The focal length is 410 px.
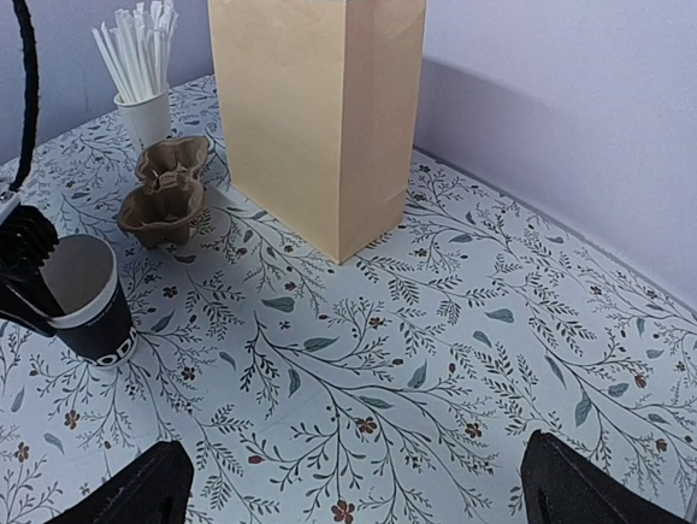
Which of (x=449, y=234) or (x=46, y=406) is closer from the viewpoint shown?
(x=46, y=406)

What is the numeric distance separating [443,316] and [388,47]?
25.7cm

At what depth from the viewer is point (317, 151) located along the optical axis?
367mm

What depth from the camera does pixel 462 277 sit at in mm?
438

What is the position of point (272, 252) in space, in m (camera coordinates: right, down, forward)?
(-0.085, -0.011, 0.455)

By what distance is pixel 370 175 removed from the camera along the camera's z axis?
397mm

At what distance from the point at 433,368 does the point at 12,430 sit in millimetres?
406

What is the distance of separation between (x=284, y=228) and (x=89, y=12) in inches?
26.19

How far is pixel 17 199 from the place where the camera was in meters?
0.159

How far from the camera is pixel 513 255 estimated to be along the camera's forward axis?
1.531 ft

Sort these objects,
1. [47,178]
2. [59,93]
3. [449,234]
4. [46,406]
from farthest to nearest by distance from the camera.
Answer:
[59,93]
[47,178]
[449,234]
[46,406]

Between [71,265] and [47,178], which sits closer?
[71,265]

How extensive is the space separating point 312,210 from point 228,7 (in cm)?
23.0

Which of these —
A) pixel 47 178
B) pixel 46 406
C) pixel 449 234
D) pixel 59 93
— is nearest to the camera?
pixel 46 406

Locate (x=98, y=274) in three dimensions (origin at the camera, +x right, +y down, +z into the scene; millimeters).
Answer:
(-219, 11, 314)

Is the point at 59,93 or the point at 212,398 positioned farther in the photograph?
the point at 59,93

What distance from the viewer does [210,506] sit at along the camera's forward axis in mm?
260

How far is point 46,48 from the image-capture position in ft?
1.935

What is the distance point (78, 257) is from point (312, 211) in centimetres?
23.5

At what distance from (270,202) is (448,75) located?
12.75 inches

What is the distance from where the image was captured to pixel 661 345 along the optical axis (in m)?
0.372

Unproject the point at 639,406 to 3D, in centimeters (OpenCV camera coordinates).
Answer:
(29.0, 14.5, 32.1)

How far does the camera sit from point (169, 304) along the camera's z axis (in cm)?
39.5
